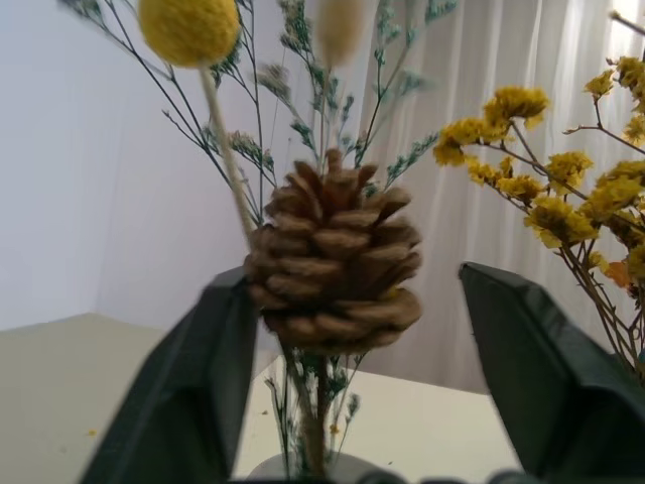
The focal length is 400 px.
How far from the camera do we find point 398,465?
15.21 inches

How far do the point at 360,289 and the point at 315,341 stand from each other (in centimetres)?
1.5

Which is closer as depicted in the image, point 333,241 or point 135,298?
point 333,241

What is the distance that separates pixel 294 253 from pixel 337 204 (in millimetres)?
17

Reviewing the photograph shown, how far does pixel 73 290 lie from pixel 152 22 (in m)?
0.768

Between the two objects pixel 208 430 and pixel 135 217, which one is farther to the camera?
pixel 135 217

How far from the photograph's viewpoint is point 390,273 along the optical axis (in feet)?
0.297

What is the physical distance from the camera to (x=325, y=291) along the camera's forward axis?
8.7 cm

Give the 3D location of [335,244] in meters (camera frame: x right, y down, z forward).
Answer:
(0.003, 0.000, 0.088)

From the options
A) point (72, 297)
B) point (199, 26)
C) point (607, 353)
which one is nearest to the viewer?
point (607, 353)

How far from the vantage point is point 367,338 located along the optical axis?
0.086 meters

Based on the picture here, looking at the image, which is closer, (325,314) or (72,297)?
(325,314)

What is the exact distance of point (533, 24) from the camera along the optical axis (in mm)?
1400

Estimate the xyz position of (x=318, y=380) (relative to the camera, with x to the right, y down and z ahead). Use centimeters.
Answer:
(-0.1, 3.5, 10.1)

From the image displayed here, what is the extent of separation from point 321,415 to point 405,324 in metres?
0.042

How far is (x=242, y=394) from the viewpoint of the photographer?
0.083 m

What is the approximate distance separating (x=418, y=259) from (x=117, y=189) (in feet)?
2.770

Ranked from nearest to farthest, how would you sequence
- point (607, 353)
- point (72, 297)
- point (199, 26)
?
1. point (607, 353)
2. point (199, 26)
3. point (72, 297)

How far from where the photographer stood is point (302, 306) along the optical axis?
0.087m

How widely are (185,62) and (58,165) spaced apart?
0.689 metres

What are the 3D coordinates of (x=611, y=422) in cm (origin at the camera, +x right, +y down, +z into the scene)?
(4.7, 2.9, 6.4)

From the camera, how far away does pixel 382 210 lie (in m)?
0.094

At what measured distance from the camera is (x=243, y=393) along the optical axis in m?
0.083
